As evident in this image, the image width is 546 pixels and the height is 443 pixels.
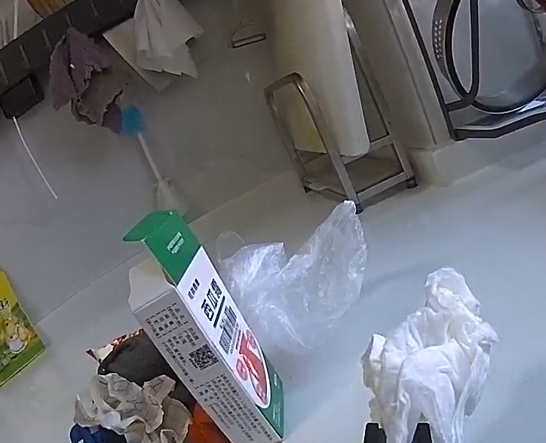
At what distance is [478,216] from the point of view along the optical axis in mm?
362

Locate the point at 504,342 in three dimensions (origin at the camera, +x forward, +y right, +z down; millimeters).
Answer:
(209, 117, 59)

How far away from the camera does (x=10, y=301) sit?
25.98 inches

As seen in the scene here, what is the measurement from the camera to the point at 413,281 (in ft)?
1.021

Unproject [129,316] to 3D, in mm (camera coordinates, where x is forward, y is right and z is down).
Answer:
(569, -187, 111)

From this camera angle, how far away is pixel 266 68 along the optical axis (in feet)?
2.181

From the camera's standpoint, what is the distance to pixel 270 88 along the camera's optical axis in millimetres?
618

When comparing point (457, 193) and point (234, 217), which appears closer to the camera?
point (457, 193)

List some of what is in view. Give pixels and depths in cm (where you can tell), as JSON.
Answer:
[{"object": "clear plastic bag", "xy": [300, 287]}, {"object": "crumpled white tissue", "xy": [432, 340], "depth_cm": 12.3}, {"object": "dish rack", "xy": [476, 46], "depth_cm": 36.2}]

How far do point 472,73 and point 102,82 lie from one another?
447 mm

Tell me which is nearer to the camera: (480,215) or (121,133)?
(480,215)

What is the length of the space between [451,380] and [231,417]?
0.136 metres

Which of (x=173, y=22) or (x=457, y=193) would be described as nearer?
(x=457, y=193)

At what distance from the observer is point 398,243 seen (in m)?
0.383

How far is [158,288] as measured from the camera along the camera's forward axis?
0.199 m

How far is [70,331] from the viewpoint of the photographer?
67.6 cm

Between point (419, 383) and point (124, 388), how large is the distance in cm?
19.2

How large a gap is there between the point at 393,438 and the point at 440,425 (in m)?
0.014
